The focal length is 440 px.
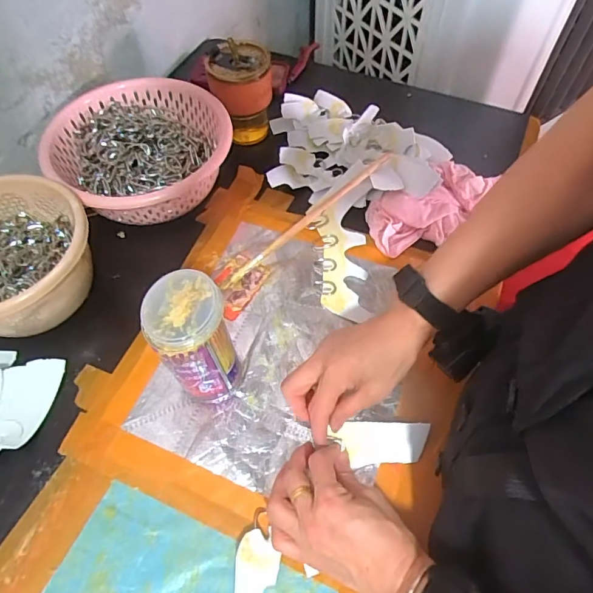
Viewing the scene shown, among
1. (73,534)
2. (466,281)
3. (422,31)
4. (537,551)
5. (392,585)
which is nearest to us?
(537,551)

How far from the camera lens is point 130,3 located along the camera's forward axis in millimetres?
607

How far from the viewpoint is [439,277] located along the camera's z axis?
36.2 cm

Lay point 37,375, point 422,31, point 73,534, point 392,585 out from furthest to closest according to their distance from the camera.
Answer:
point 422,31 > point 37,375 > point 73,534 > point 392,585

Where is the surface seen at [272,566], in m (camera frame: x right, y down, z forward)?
(-0.020, 0.220, 0.361)

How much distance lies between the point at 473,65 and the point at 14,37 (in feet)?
2.306

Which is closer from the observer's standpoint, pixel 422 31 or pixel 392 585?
pixel 392 585

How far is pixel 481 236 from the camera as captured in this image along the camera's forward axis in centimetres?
33.6

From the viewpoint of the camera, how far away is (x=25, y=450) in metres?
0.419

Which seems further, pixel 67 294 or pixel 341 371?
pixel 67 294

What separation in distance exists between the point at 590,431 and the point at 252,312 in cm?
36.3

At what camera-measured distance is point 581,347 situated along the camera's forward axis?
0.199 metres

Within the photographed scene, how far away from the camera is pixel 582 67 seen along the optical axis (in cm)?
87.2

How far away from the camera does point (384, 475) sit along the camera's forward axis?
0.407 meters

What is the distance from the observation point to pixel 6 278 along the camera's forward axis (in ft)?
1.523

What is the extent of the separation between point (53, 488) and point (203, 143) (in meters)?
0.448

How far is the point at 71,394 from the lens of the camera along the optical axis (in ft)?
1.493

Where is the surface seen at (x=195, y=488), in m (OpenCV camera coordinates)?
(-0.092, 0.175, 0.402)

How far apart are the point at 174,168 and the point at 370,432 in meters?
0.409

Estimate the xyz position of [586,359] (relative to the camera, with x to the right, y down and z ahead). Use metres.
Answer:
(0.126, 0.028, 0.193)

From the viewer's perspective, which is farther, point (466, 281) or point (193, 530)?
point (193, 530)

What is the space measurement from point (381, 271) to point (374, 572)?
319 millimetres

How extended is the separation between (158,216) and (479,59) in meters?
0.626
